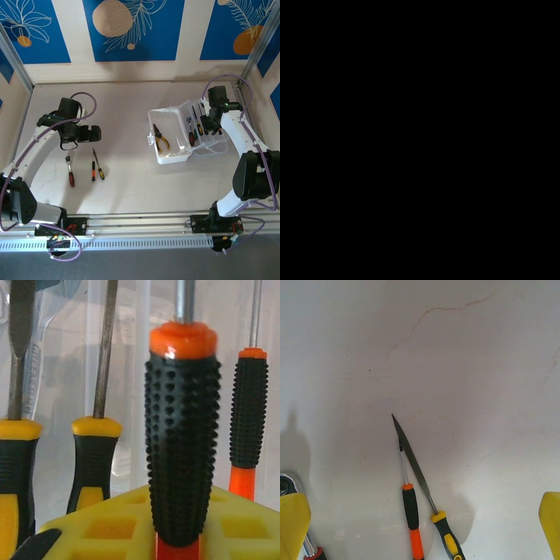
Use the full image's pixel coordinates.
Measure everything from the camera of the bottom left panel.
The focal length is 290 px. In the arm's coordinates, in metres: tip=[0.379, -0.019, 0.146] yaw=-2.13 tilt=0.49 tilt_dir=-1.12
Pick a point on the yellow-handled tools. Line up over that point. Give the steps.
Yellow-handled tools: at (8, 490)
Where the gripper would land: (129, 429)
Error right in the picture ≈ -0.053 m
Error up in the picture ≈ 0.003 m
Picture right, in the arm's axes = (cos(yaw), sin(yaw)) = (cos(-2.13), sin(-2.13)) = (-0.531, -0.848)
Picture up, in the arm's axes = (-sin(yaw), cos(yaw)) = (0.848, -0.531)
Move = error right × picture right + error up × picture up = -0.053 × (-0.531, -0.848) + 0.003 × (0.848, -0.531) = (0.031, 0.043) m
New position = tip + move = (0.379, -0.019) + (0.031, 0.043) = (0.410, 0.024) m
Distance to move = √(0.031² + 0.043²) = 0.053 m
Lined up to begin with (within 0.02 m)? 0.053 ≥ 0.02, so no
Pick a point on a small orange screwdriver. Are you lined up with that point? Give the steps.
Small orange screwdriver: at (249, 416)
Where the gripper would land: (129, 429)
Error right in the picture ≈ 0.031 m
Error up in the picture ≈ 0.024 m
Picture right, in the arm's axes = (cos(yaw), sin(yaw)) = (cos(-2.13), sin(-2.13)) = (-0.531, -0.848)
Picture up, in the arm's axes = (-sin(yaw), cos(yaw)) = (0.848, -0.531)
Move = error right × picture right + error up × picture up = 0.031 × (-0.531, -0.848) + 0.024 × (0.848, -0.531) = (0.004, -0.039) m
New position = tip + move = (0.379, -0.019) + (0.004, -0.039) = (0.383, -0.058) m
Distance to move = √(0.004² + (-0.039)²) = 0.039 m
Lined up (within 0.02 m)? 0.039 ≥ 0.02, so no
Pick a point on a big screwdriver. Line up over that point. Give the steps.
Big screwdriver: at (182, 439)
Where the gripper would land: (129, 429)
Error right in the picture ≈ -0.012 m (measured parallel to the ground, though from here the point appears right of the landing spot)
Error up in the picture ≈ 0.028 m (measured parallel to the ground, though from here the point appears below the landing spot)
Picture right, in the arm's axes = (cos(yaw), sin(yaw)) = (cos(-2.13), sin(-2.13)) = (-0.531, -0.848)
Picture up, in the arm's axes = (-sin(yaw), cos(yaw)) = (0.848, -0.531)
Move = error right × picture right + error up × picture up = -0.012 × (-0.531, -0.848) + 0.028 × (0.848, -0.531) = (0.030, -0.005) m
New position = tip + move = (0.379, -0.019) + (0.030, -0.005) = (0.409, -0.024) m
Distance to move = √(0.030² + (-0.005)²) = 0.030 m
Lined up to begin with (within 0.02 m)? 0.030 ≥ 0.02, so no
